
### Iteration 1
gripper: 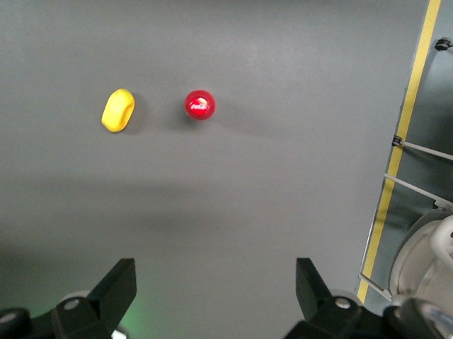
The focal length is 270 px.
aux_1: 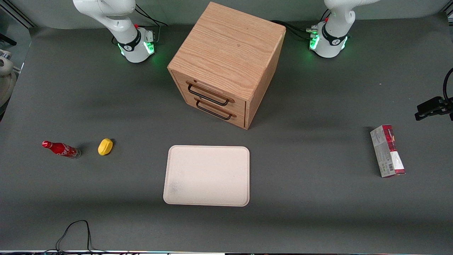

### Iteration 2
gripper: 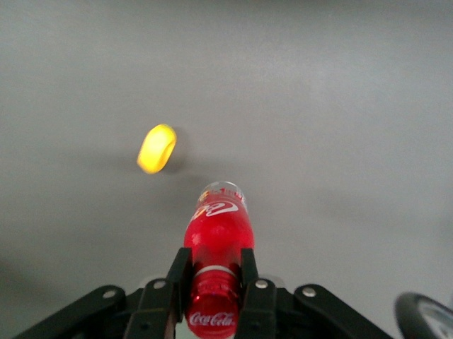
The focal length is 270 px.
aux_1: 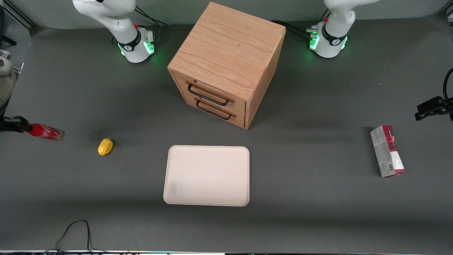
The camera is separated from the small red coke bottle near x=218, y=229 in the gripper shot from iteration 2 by 6.7 in.
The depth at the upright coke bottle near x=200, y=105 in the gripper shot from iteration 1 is 15.0 in.
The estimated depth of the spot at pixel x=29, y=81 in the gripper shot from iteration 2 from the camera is 17.3 in.
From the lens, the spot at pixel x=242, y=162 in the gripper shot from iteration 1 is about 23.4 in away.
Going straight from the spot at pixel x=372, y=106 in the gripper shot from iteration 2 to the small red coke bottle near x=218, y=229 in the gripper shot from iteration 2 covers 15.3 in.
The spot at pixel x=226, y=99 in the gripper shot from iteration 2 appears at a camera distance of 17.4 in.
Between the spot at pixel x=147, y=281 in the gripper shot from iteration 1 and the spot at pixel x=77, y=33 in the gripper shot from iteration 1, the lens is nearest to the spot at pixel x=77, y=33 in the gripper shot from iteration 1.
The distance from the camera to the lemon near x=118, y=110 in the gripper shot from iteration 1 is 19.6 in.
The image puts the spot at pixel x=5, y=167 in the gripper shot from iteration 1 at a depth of 21.4 in.
